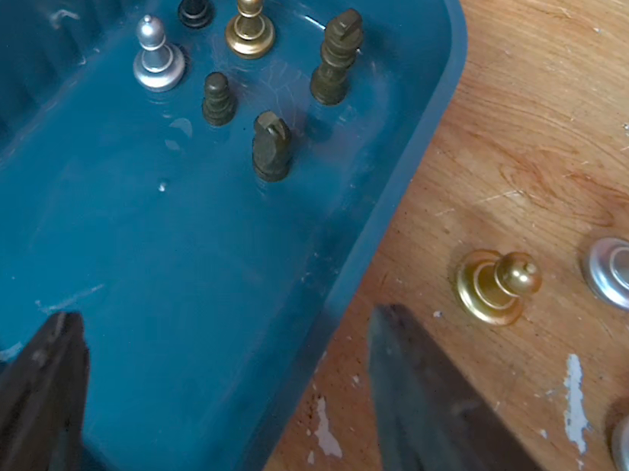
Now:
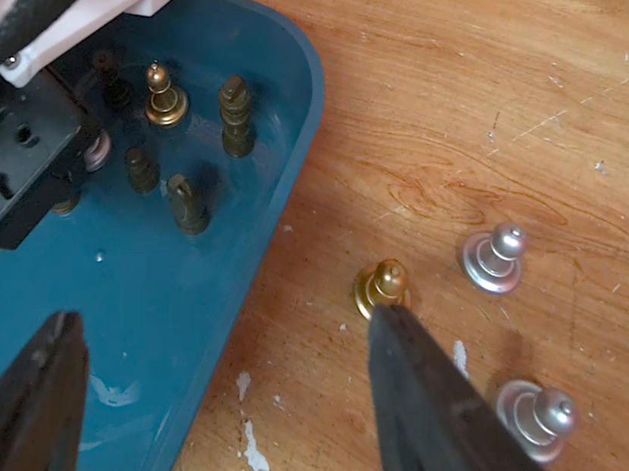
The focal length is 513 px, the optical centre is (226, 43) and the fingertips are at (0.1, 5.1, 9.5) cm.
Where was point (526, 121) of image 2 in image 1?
out of view
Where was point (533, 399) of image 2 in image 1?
out of view
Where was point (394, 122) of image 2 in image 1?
[511, 94]
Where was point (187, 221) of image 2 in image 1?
[269, 165]
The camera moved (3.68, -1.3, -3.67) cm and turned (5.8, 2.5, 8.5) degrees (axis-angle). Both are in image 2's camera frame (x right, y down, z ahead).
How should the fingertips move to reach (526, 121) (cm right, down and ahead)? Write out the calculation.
Match in image 1: out of view, so can't triangulate
Depth by eye ≈ 28.2 cm
Right of the camera ≈ 16.5 cm
Down from the camera ≈ 4.0 cm
Offset = (right, down, depth) − fingertips = (16.5, 4.0, 28.2) − (0.1, 5.1, 9.5) = (16.4, -1.1, 18.7) cm
Between the fingers? no
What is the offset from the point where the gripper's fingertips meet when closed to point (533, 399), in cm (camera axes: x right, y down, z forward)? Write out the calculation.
Match in image 1: out of view, so can't triangulate
Depth by eye ≈ 19.6 cm
Right of the camera ≈ 11.8 cm
Down from the camera ≈ 12.7 cm
Offset = (right, down, depth) − fingertips = (11.8, 12.7, 19.6) − (0.1, 5.1, 9.5) = (11.7, 7.6, 10.1) cm
Between the fingers? no
